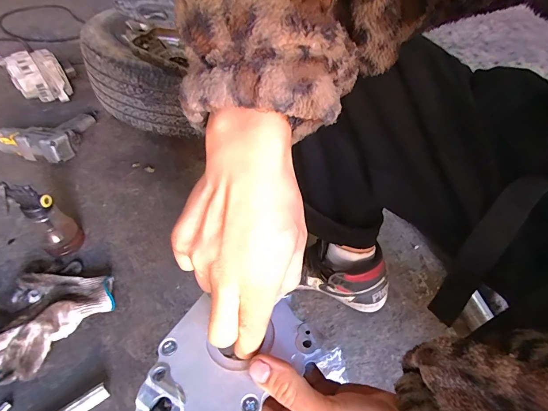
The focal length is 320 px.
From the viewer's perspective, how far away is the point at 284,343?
9.94 inches

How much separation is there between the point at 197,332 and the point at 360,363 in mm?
407

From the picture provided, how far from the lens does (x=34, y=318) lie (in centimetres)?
50.7

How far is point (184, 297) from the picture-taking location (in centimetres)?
62.3

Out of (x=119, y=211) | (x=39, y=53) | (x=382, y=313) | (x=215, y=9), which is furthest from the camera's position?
(x=39, y=53)

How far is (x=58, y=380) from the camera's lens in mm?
482

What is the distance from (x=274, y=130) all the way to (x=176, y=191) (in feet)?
2.213

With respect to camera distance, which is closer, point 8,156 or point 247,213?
point 247,213

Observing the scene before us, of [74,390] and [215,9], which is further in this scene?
[74,390]

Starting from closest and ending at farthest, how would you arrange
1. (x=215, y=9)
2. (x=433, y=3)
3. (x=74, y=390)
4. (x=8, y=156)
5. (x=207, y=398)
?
(x=215, y=9) < (x=207, y=398) < (x=433, y=3) < (x=74, y=390) < (x=8, y=156)

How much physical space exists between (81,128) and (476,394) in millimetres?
1006

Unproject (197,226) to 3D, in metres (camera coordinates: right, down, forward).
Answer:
(-0.050, 0.014, 0.215)

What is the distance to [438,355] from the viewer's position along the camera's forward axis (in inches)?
8.51

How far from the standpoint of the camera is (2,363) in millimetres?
477

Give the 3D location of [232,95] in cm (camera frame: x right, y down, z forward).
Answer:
(-2.4, -6.3, 18.4)

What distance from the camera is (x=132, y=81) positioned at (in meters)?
0.816

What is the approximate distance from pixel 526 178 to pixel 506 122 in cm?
7.6

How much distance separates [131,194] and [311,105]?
0.692 m

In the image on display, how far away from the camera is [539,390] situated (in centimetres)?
17.0

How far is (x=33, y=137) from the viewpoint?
770 mm

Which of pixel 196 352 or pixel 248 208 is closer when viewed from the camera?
pixel 248 208

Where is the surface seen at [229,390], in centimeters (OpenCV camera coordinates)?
(-3.1, 13.0, 22.7)

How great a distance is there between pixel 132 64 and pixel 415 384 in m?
0.868
